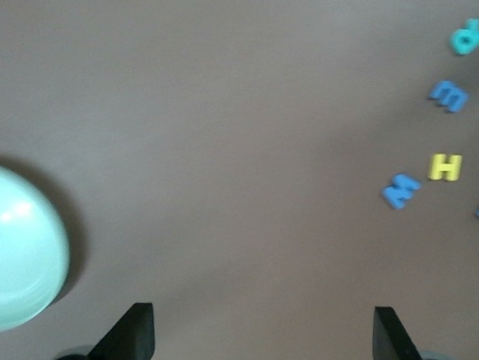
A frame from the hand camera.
1. How far above or below the gripper's pointing line does the blue letter at (398,193) sit in the in-hand camera?
up by 2.4 cm
2. State whether the blue letter at (398,193) appears left or right of the gripper.
right
3. How far must the jaws travel forward to reach the level of the blue letter at (398,193)?
28.8 cm
